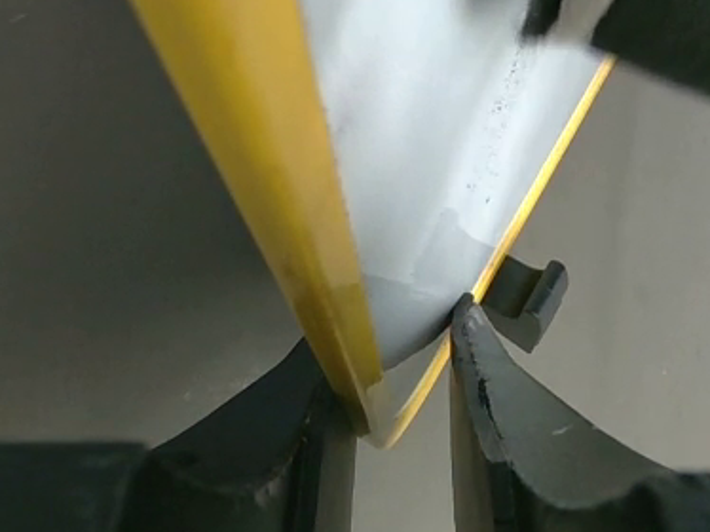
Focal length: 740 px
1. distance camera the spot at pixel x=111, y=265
13.7cm.
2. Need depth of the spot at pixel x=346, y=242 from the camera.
Approximately 8.3cm.
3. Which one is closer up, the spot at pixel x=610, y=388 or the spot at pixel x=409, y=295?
The spot at pixel x=409, y=295 sits closer.
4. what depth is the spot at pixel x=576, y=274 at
That's 21.5cm.
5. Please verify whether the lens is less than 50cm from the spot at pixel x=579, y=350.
Yep.
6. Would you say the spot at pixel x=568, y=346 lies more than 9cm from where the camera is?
Yep.
